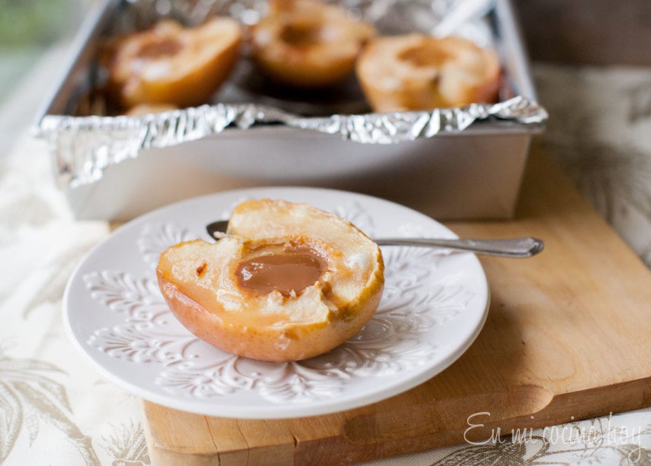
(1) I'm curious how wide the baked apple half near (276,281) is.
Solution: 83 mm.
(2) Between the white ceramic plate near (272,389) and the silver spoon near (468,246), what's the distance?
Solution: 113 mm.
(3) From end to end, how long is the white ceramic plate?
Solution: 160 mm.
(4) Roughly how long would you say the silver spoon is?
Solution: 141 mm.
(5) Depth comparison between the silver spoon and the white ceramic plate: which is farther?
Solution: The silver spoon.
